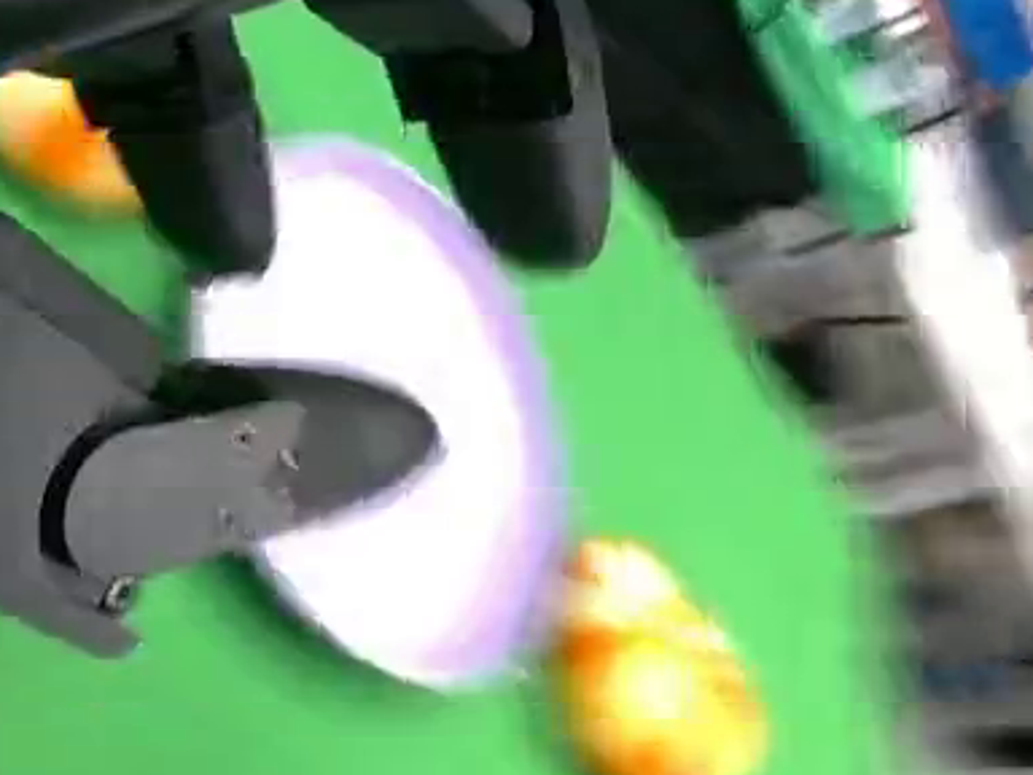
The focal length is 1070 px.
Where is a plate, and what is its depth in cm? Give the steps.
Pixel: (426, 579)
Edge pixels: (304, 141), (466, 686)
Size in the image = sqrt((466 - 304)^2 + (686 - 141)^2) = 569 px
Real size: about 20.0 cm
Distance = focal length * real size / size in the image = 1070 * 20.0 / 569 = 37.6 cm
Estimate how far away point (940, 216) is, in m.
1.452
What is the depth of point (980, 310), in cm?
150.2
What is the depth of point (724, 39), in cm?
101.1
